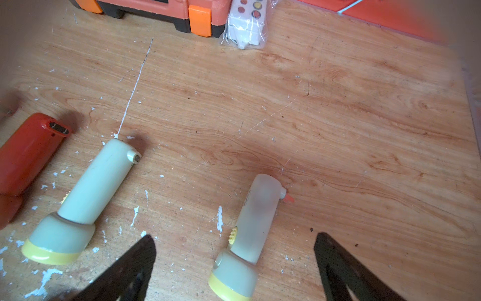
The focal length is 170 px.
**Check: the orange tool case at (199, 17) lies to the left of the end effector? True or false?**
True

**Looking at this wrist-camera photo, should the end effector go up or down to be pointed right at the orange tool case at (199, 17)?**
Up

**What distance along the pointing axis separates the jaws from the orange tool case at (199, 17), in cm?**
Approx. 26.0 centimeters

